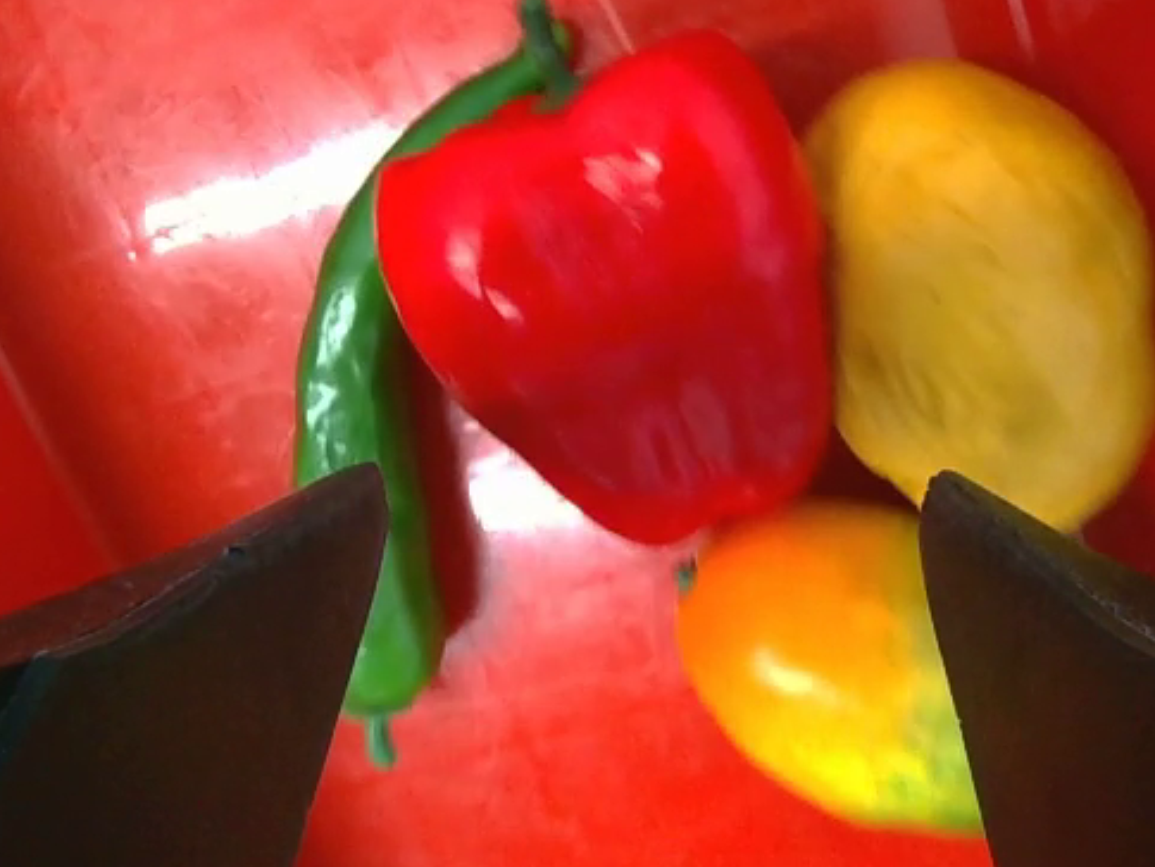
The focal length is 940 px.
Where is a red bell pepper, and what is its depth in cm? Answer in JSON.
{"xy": [603, 251], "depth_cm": 14.2}
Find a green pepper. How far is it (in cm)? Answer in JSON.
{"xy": [356, 356], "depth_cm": 19.8}
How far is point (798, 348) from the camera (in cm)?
15.5
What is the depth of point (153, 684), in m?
0.087
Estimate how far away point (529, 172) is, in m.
0.140
